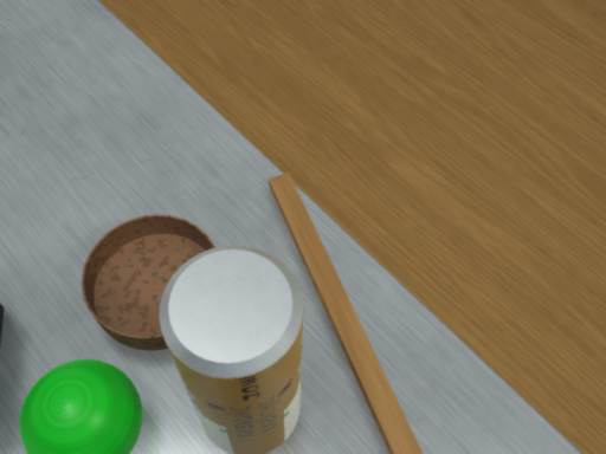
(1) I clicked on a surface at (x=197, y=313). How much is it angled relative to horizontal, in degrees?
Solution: 0
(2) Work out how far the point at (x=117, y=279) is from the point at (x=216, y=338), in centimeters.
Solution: 17.5
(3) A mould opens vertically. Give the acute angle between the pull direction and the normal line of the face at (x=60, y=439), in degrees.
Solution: 35
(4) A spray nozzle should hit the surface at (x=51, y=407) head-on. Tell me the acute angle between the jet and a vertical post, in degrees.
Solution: 14
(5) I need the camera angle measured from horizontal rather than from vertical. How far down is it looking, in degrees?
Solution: 59
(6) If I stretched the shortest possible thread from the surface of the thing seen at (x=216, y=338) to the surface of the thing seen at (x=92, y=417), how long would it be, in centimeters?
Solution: 2.5
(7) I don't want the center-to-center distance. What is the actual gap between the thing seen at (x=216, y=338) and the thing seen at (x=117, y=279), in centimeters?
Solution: 2.4
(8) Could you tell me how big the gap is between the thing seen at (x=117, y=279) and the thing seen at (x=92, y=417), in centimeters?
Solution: 1.9
